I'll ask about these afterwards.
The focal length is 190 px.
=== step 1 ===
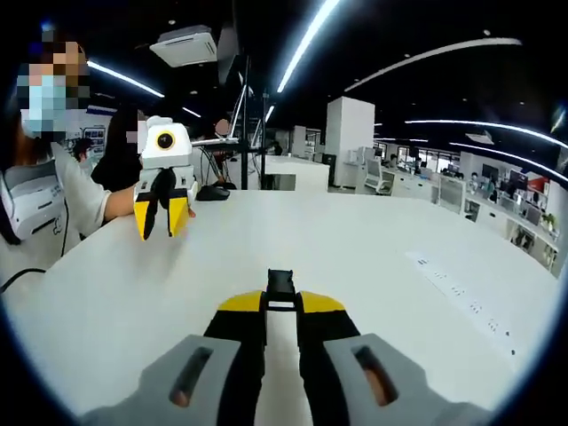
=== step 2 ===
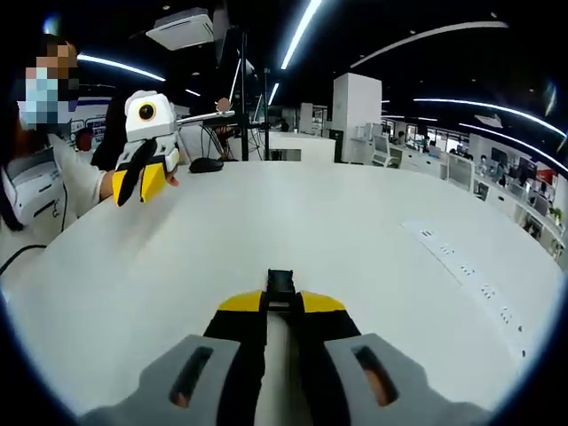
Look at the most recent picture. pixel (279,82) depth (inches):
181.6
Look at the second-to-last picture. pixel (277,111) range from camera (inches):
207.2
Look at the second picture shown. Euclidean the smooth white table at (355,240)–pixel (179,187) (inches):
13.8
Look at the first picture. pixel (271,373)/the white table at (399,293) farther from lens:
white table at (399,293)
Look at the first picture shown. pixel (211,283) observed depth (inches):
7.2
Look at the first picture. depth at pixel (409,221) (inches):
16.2
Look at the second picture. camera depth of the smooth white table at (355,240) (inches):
7.7
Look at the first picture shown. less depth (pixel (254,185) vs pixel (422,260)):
pixel (422,260)
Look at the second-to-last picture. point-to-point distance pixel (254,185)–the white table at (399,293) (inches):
73.6
